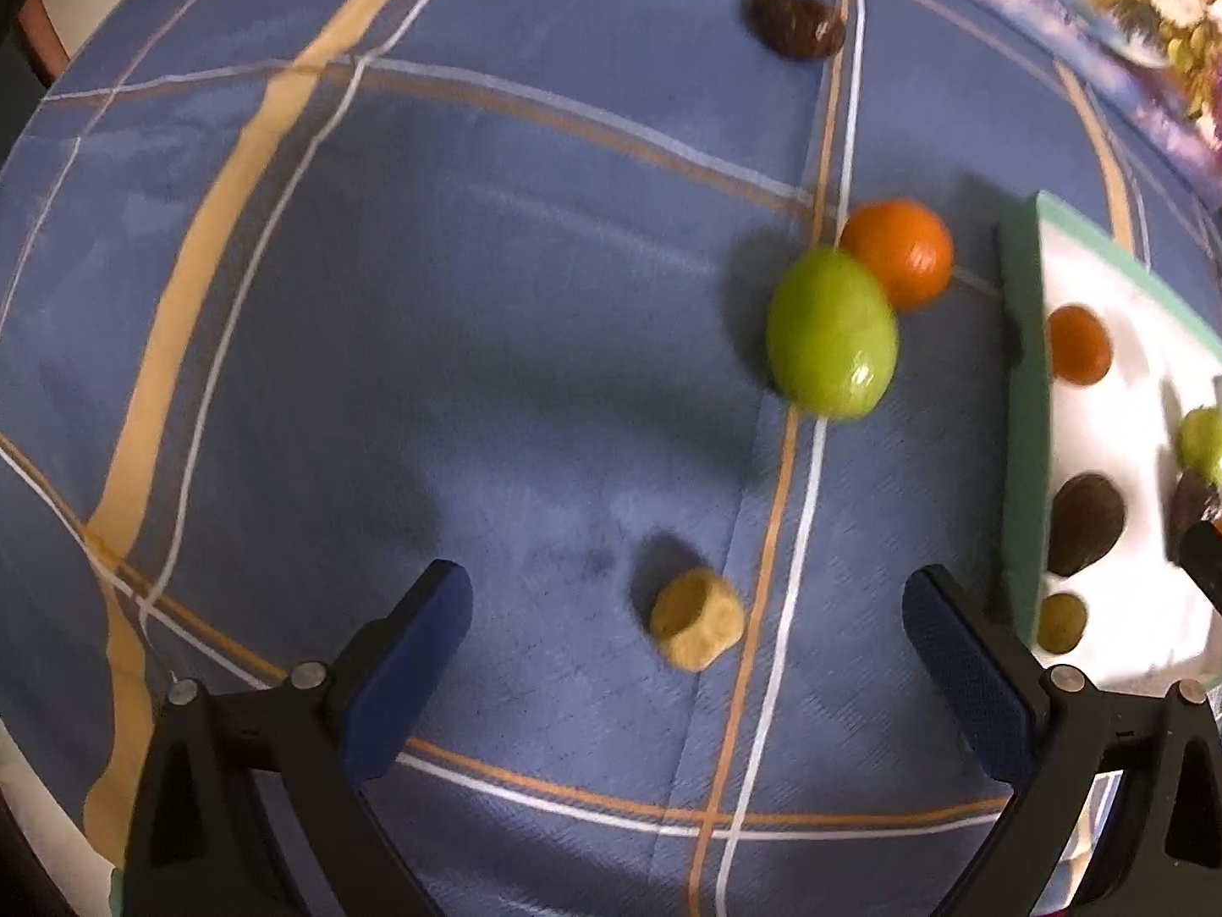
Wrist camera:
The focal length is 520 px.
Operator: From the camera's view, the space between the dark brown fruit @ x=1090, y=505 and the orange @ x=902, y=242 lies on which side of the dark brown fruit @ x=1090, y=505, left or right?
Robot: left
Operator: Which direction, left or right as seen in the image, should the green fruit @ x=832, y=323 be nudged to get it closer to the dark brown fruit @ x=1090, y=505?
Robot: right
Operator: For someone facing the lens head-on, which arm, right or left, would have to reach across their body to touch the orange @ x=902, y=242?
Robot: right
